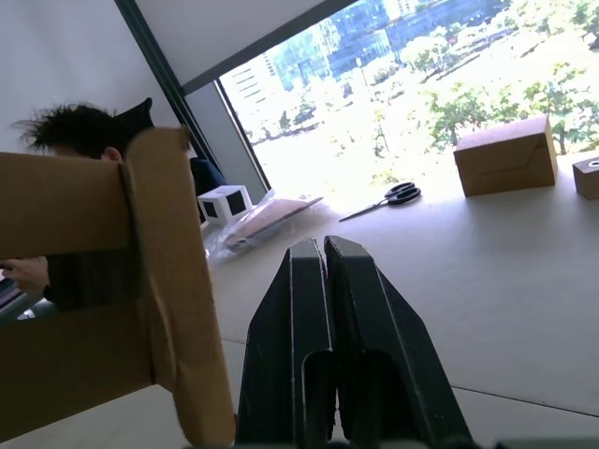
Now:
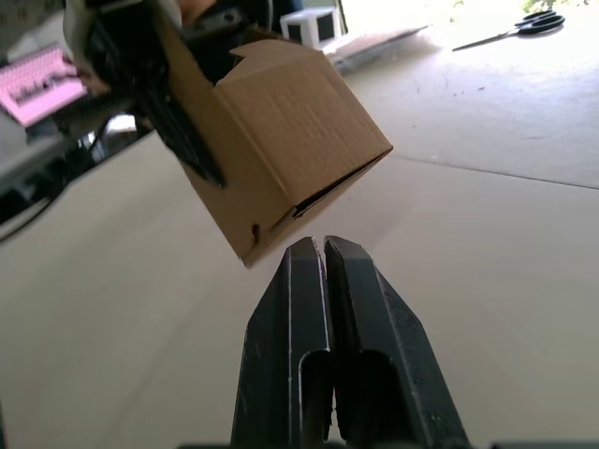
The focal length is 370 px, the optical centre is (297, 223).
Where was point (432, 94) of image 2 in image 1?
hidden
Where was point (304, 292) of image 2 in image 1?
on the gripper
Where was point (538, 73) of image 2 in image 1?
[395, 256]
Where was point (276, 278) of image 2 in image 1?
on the gripper
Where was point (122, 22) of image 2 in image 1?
out of view
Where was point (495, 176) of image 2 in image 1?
hidden
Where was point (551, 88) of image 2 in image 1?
[402, 276]
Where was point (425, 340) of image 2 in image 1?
on the gripper
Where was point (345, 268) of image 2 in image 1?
on the gripper
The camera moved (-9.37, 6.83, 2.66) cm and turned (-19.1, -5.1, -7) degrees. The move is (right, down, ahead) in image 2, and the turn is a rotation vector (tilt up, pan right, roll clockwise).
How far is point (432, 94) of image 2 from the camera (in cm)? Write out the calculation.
Match in image 1: hidden, so can't triangulate
Depth by eye: about 41.1 cm
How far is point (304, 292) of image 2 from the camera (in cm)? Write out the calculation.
Match in image 1: it moves with the camera, so can't triangulate
Depth by eye: about 7.1 cm
